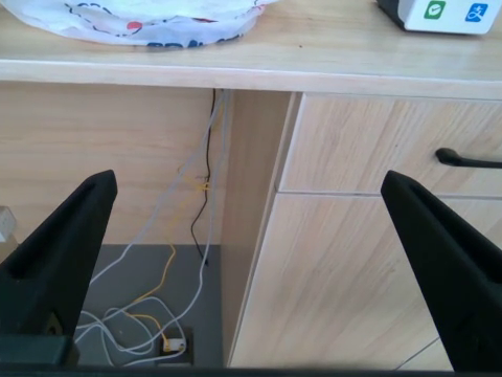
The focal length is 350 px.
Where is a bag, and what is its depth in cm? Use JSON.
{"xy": [144, 22], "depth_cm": 28.9}
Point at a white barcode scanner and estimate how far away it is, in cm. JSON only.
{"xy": [437, 16], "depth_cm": 33.9}
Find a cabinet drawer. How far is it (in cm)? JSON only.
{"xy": [363, 136], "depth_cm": 34.3}
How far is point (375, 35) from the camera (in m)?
0.35
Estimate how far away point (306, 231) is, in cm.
44.5
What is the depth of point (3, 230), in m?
1.08
